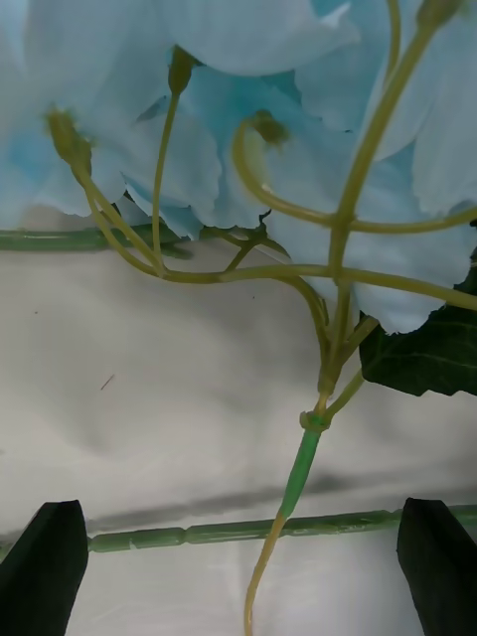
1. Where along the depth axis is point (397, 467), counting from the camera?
That's 5.1 inches.
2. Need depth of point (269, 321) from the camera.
4.5 inches.
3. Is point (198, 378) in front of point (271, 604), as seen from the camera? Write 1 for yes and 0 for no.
1
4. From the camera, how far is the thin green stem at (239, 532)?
About 5.2 inches.
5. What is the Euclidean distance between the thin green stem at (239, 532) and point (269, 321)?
Approximately 2.9 inches.
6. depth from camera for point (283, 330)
It's 4.6 inches away.
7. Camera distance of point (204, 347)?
Close to 4.6 inches.
